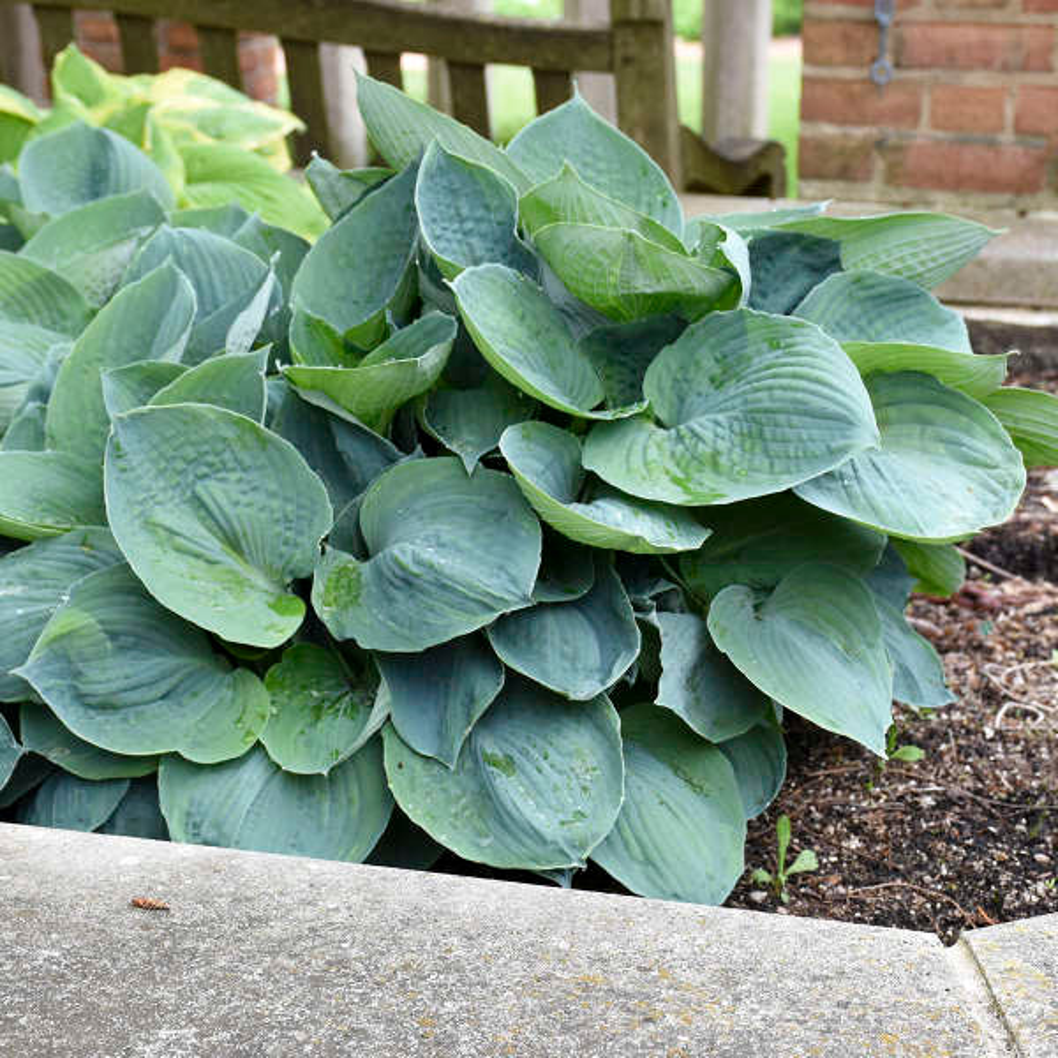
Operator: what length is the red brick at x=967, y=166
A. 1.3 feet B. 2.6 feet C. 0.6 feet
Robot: C
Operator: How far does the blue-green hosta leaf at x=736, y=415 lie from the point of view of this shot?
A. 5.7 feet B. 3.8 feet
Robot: A
